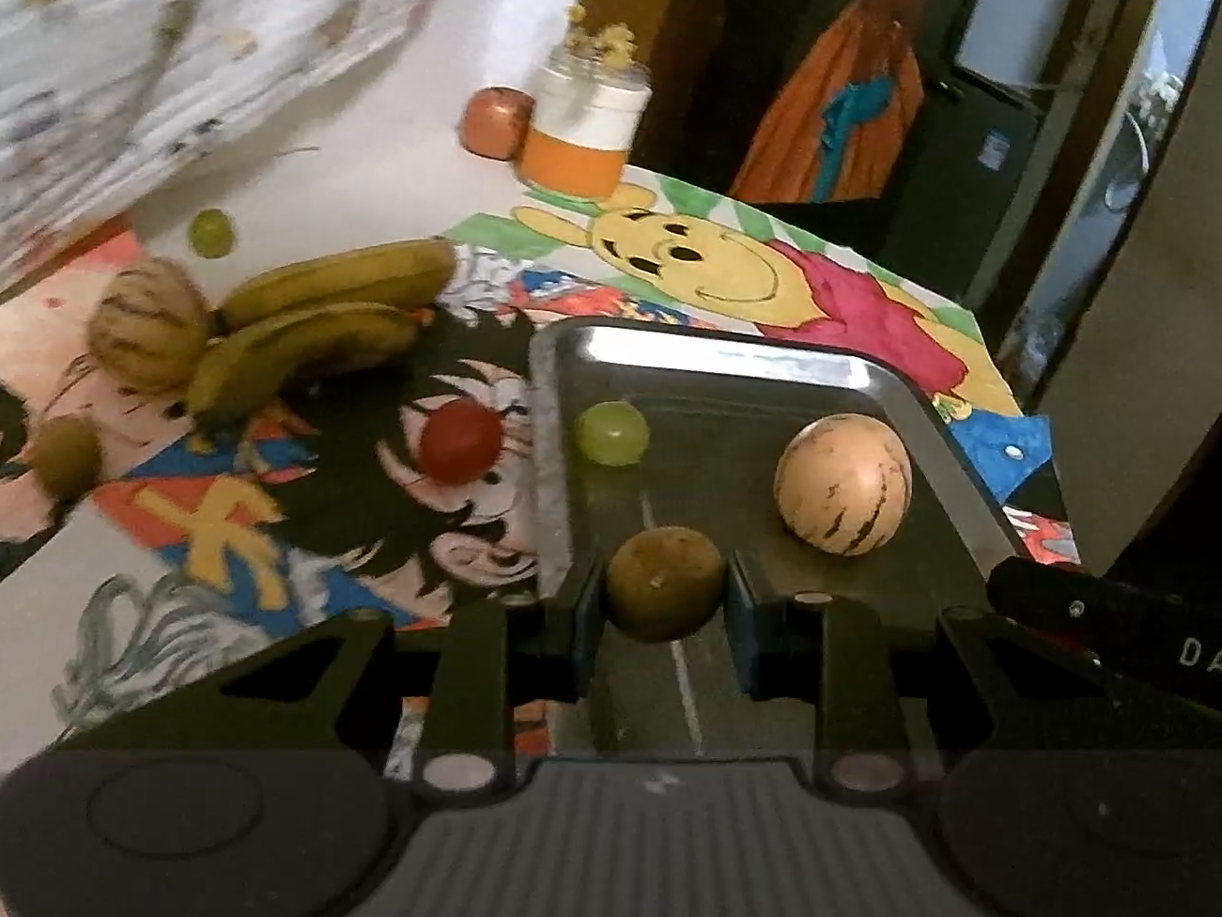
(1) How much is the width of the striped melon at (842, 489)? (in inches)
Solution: about 2.0 inches
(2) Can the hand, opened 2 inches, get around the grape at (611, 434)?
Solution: yep
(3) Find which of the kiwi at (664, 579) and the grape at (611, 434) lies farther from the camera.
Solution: the grape
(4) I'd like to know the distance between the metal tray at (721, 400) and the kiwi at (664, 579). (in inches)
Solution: about 8.0 inches
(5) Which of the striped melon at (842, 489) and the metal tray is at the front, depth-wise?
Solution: the striped melon
